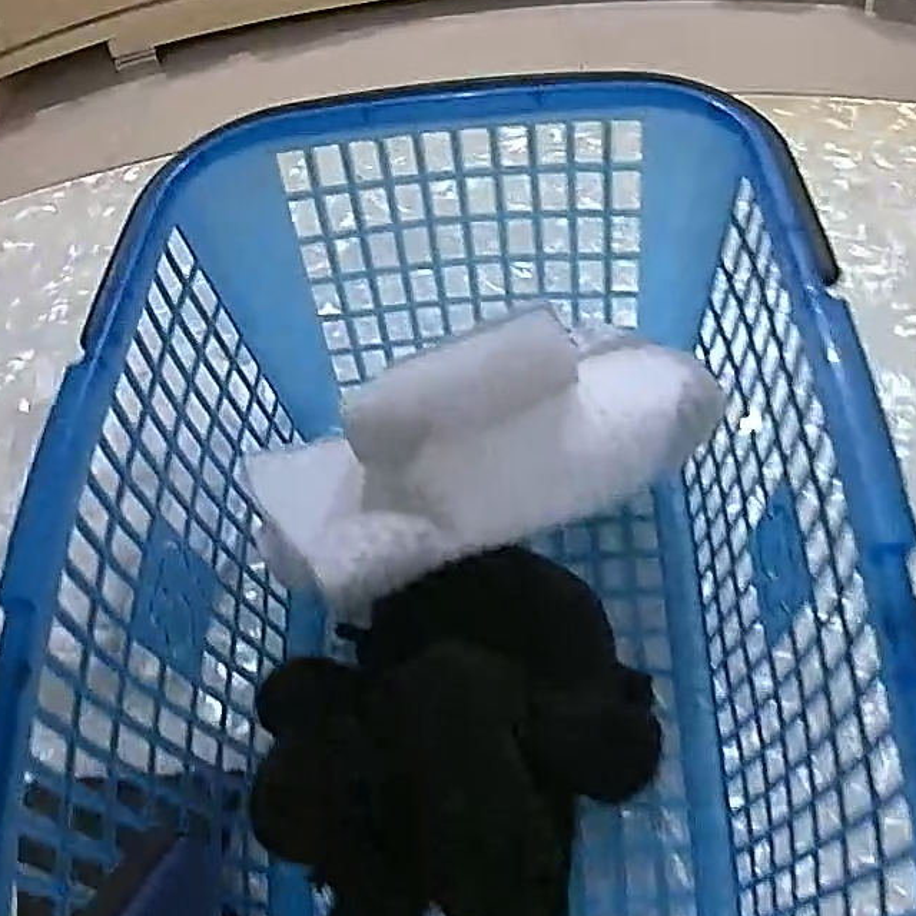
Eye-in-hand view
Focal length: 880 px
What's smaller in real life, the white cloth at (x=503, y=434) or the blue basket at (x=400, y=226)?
the white cloth
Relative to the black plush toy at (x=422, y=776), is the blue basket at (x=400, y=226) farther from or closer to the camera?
farther
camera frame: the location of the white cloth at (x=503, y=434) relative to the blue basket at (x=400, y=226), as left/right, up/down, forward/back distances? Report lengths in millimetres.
38 millimeters right, 76 millimeters down, 46 millimeters back
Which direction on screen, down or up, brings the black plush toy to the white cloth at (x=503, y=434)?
up
